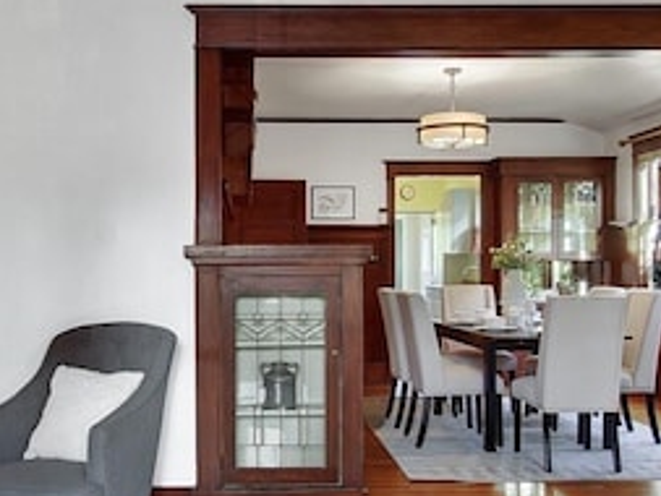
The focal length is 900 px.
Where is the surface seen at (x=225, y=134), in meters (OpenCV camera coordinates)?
(-0.55, -0.59, 4.67)

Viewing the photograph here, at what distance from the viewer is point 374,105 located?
26.4 ft

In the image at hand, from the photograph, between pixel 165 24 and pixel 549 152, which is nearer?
pixel 165 24

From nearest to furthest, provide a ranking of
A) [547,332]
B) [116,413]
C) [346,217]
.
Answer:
1. [116,413]
2. [547,332]
3. [346,217]

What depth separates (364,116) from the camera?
28.2 feet

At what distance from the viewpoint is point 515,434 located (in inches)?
219

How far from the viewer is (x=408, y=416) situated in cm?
648

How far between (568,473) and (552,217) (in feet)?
13.8

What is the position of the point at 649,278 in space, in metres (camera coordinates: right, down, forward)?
(2.76, 0.28, 8.17)

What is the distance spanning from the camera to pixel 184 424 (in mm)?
3859

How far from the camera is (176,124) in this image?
388 centimetres

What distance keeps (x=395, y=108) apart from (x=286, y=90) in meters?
1.32

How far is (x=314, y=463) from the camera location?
12.6 ft

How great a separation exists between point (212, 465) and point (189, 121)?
4.89 ft

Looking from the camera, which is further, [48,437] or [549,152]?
[549,152]

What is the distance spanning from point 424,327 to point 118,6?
8.99 feet

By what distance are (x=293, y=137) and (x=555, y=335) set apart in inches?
169

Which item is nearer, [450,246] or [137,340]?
[137,340]

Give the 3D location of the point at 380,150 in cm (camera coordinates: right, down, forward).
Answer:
(45, -93, 879)

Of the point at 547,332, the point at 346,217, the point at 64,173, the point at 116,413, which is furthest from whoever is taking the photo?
the point at 346,217

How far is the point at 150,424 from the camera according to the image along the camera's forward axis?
3368mm

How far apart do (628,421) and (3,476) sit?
463cm

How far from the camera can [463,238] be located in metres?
9.31
